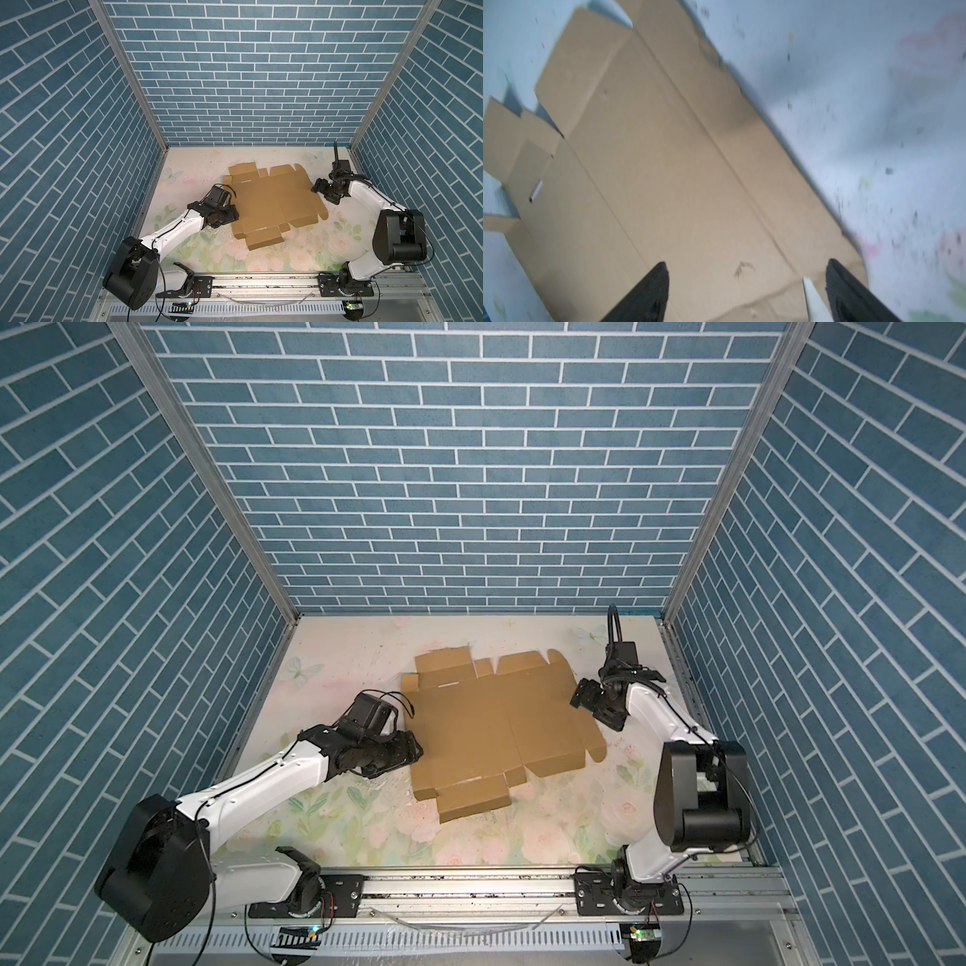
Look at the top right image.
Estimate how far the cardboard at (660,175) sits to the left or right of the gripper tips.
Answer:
3.5 inches to the left
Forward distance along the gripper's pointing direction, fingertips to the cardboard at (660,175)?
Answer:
around 4.5 inches
